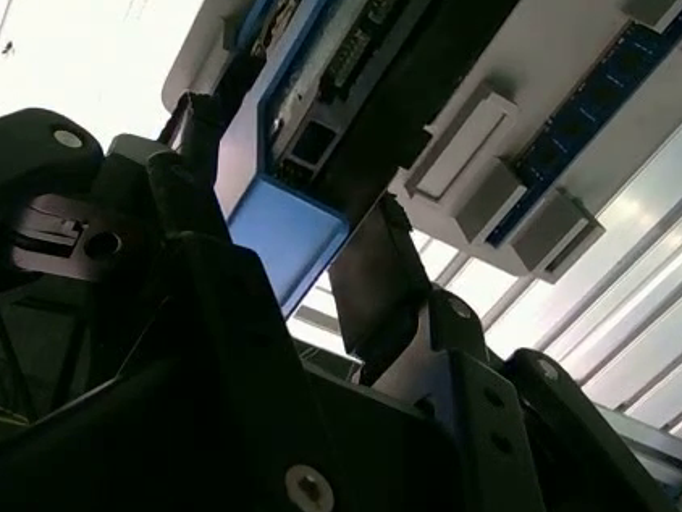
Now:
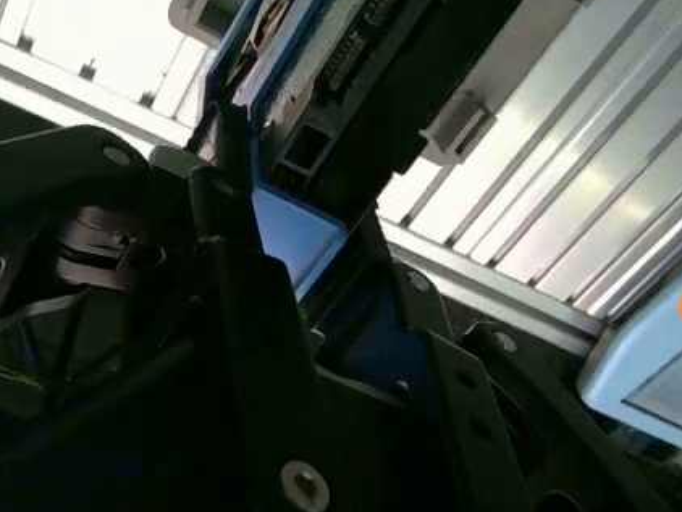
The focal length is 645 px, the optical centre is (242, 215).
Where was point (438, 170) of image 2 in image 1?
[514, 280]
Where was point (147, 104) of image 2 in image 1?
hidden
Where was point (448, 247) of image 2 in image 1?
hidden
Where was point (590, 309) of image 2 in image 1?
out of view
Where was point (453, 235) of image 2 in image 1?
hidden
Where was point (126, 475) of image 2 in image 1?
on the gripper
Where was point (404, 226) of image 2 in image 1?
hidden
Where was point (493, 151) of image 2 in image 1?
[587, 259]
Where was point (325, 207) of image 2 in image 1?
moved
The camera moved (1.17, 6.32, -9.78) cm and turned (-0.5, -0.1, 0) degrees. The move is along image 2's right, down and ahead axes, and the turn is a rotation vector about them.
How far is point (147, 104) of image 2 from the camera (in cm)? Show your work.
In image 1: hidden, so can't triangulate
Estimated depth ≈ 41.0 cm
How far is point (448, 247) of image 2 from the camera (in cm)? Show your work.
In image 1: hidden, so can't triangulate
Estimated depth ≈ 47.0 cm
